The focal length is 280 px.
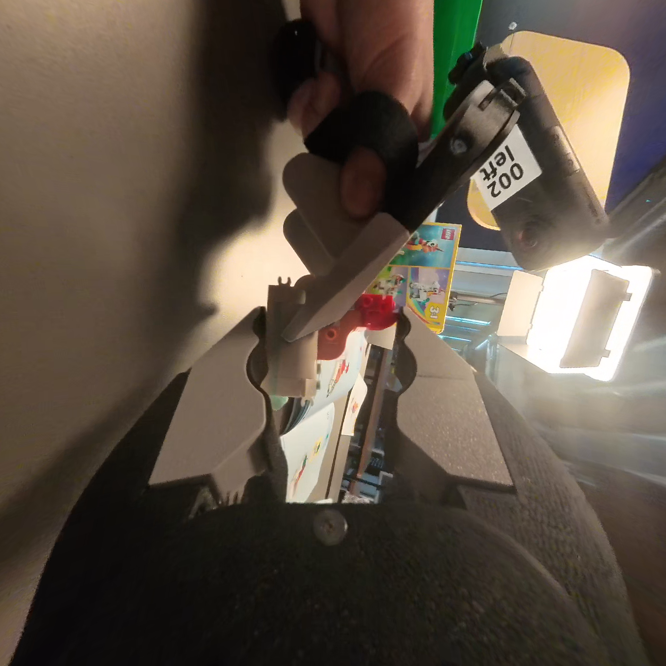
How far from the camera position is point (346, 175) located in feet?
0.375

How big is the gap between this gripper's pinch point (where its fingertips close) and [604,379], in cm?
62.0

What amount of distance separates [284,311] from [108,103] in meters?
0.082

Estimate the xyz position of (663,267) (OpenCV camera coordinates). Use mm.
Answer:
(3162, -625, 2671)

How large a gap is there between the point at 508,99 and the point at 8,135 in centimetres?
16.6

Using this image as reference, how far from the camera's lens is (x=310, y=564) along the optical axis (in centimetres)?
4.6

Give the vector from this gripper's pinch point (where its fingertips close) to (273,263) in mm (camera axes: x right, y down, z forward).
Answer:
(-38, -32, 30)

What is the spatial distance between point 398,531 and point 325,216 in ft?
0.360

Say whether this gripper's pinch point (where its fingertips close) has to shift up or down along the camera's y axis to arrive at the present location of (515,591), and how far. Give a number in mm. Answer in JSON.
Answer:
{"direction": "down", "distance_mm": 53}

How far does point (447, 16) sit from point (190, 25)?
45.3cm

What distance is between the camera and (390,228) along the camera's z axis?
0.108 meters

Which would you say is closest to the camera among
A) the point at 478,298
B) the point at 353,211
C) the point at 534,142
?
the point at 353,211

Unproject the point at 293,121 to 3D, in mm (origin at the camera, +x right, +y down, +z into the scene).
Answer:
(-21, -111, 147)

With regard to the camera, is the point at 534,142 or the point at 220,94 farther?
the point at 534,142

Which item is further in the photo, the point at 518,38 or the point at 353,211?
the point at 518,38

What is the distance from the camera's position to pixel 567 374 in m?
3.418

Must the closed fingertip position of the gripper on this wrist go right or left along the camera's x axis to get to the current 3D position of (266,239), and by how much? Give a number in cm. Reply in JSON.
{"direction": "left", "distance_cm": 4.0}

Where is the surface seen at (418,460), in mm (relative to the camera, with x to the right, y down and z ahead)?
(21, 31, 68)

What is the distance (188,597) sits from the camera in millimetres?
42

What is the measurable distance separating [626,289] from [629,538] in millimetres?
3803

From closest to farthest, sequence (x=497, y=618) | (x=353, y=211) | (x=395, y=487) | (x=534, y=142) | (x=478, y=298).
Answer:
(x=497, y=618)
(x=395, y=487)
(x=353, y=211)
(x=534, y=142)
(x=478, y=298)

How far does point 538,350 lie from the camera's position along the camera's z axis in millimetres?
691

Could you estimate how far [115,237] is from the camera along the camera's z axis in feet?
0.288

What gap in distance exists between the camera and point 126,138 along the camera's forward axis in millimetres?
86

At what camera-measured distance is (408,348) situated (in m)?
0.102

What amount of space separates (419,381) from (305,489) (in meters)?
0.323
